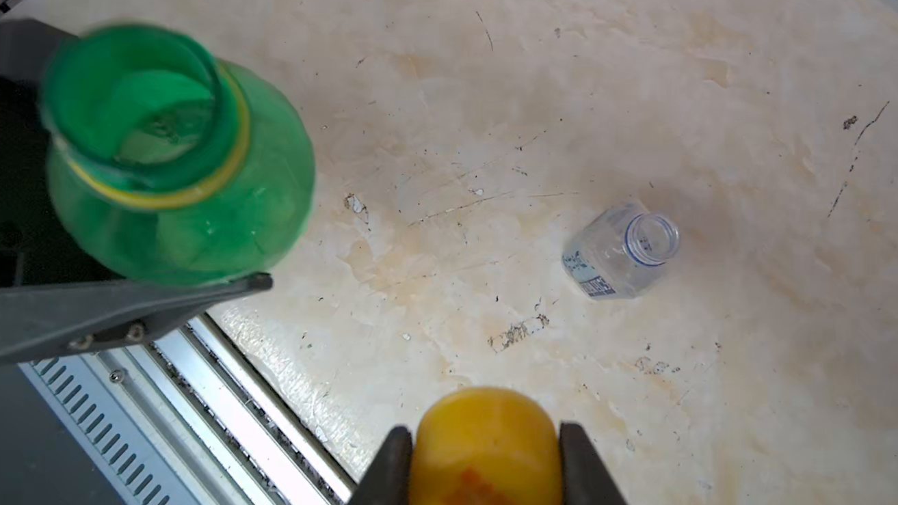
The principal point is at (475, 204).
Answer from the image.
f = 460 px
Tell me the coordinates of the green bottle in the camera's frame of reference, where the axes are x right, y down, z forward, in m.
(-0.071, -0.007, 0.106)
